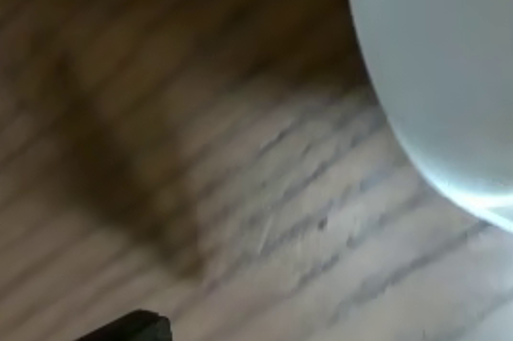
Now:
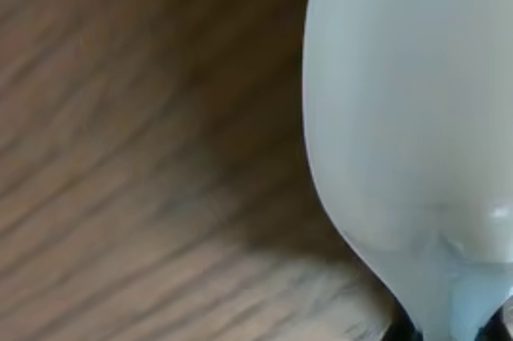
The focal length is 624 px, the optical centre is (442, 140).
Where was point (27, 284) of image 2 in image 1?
out of view
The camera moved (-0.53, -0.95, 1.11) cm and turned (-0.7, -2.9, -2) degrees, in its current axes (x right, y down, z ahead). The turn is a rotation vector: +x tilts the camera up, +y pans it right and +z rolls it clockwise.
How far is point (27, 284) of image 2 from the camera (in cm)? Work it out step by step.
In image 1: out of view, so can't triangulate
Estimated depth ≈ 9.4 cm
